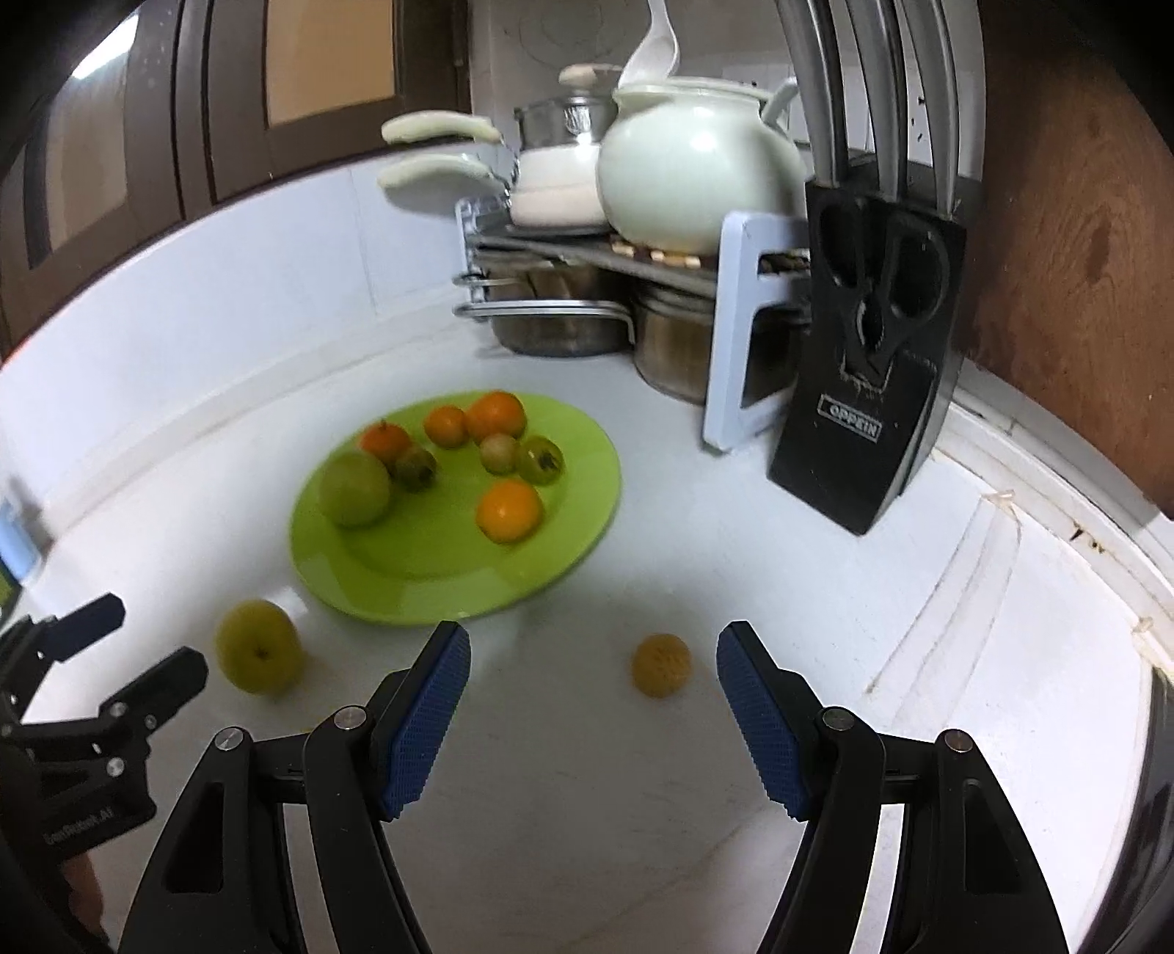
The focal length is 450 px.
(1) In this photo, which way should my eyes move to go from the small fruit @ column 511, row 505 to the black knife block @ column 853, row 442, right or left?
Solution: right
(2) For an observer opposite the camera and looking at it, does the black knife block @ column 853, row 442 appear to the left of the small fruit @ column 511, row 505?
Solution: yes
